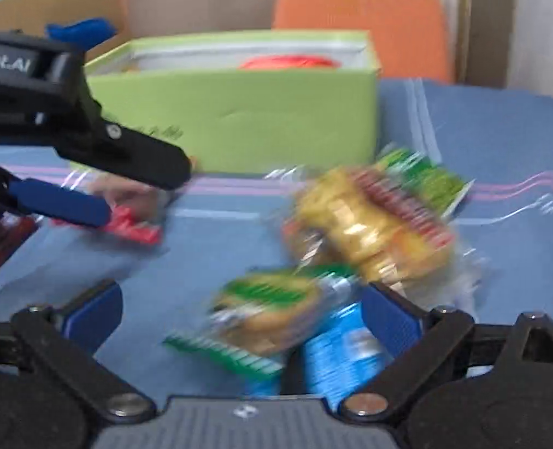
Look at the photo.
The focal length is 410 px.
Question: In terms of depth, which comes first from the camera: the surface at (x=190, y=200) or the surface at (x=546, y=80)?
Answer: the surface at (x=190, y=200)

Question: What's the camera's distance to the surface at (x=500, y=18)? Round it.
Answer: 91 cm

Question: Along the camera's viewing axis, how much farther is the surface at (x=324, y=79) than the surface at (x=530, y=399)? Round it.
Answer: 21 cm

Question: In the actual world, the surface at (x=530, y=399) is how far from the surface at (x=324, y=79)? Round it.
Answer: 25 cm

